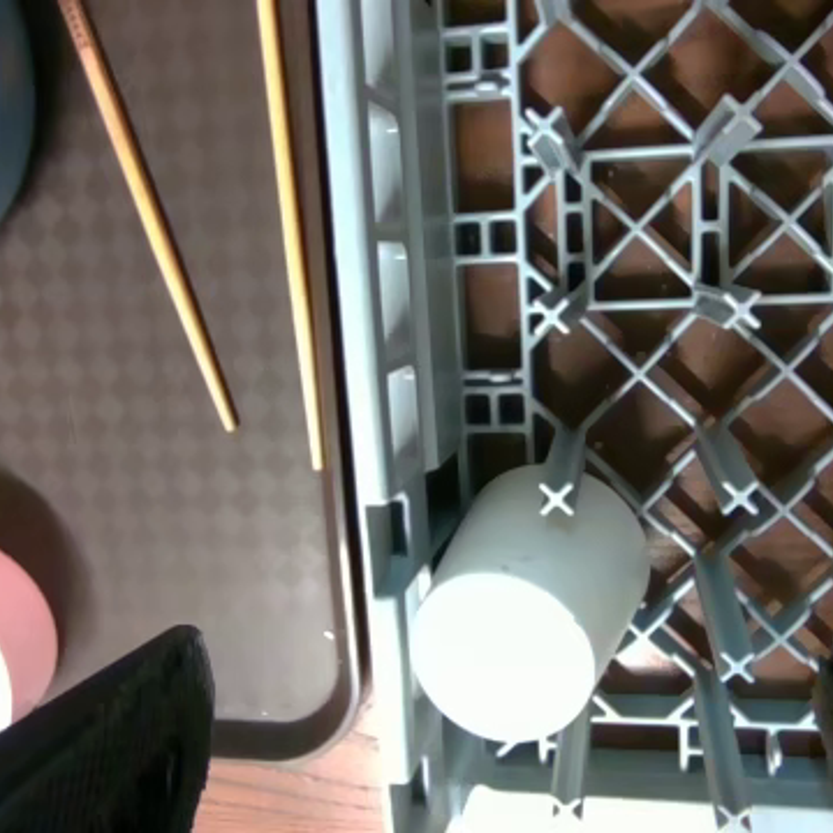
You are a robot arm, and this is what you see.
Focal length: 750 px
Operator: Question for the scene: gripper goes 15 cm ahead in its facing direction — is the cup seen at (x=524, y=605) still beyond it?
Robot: no
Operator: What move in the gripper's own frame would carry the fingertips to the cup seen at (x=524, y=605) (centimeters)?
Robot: right by 0.5, down by 7.6 and forward by 11.1
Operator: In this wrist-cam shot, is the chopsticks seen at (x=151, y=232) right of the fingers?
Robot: no
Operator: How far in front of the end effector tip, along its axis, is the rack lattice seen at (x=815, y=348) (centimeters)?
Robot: 20.3
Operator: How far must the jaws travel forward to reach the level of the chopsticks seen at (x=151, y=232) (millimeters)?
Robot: 249
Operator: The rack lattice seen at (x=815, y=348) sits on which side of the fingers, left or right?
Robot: right
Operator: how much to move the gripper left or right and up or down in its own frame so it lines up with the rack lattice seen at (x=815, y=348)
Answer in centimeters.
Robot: right by 11.9 and down by 2.6
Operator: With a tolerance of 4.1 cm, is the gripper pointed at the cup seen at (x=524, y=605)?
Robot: no
